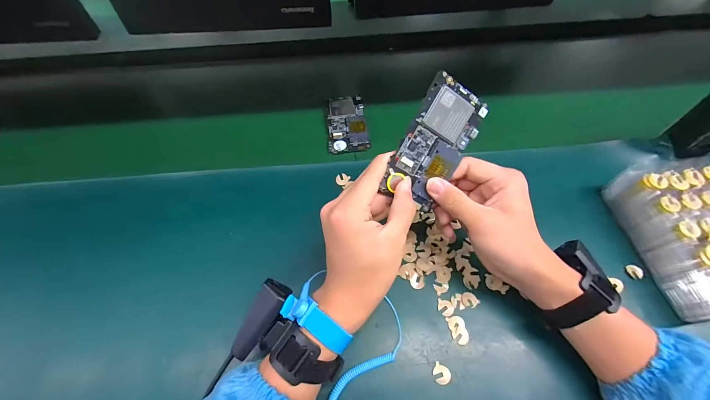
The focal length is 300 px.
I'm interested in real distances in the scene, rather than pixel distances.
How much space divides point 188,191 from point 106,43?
55.3cm

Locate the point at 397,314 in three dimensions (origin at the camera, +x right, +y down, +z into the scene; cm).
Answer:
(4.7, 12.8, 33.9)

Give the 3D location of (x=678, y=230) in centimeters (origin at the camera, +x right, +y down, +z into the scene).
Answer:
(34.9, 3.3, 32.8)

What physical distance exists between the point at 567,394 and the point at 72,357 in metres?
0.530

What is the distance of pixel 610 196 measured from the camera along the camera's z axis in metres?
0.394

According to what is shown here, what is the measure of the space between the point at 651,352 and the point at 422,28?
103.0 centimetres

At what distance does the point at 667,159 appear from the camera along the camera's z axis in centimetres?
43.5

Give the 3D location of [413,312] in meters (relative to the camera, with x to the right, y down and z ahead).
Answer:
(0.066, 0.125, 0.341)

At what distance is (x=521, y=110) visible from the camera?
0.793 metres

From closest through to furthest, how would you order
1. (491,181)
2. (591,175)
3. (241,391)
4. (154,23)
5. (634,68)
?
(241,391), (491,181), (591,175), (154,23), (634,68)

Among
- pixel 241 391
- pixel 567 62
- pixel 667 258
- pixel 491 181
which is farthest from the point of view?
pixel 567 62

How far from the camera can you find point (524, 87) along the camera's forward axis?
79.6cm

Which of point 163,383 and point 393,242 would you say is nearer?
point 393,242

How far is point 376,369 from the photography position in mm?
315

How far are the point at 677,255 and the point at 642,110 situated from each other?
14.91 inches

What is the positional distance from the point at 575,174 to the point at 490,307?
26.0 cm

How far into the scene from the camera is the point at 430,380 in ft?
1.012

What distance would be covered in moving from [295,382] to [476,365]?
0.187m

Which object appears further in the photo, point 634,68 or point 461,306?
point 634,68

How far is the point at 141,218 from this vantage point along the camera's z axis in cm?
42.4

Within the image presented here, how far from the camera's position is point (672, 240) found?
1.075 ft

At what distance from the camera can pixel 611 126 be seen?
62.3 cm

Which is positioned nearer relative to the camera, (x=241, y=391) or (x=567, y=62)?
(x=241, y=391)
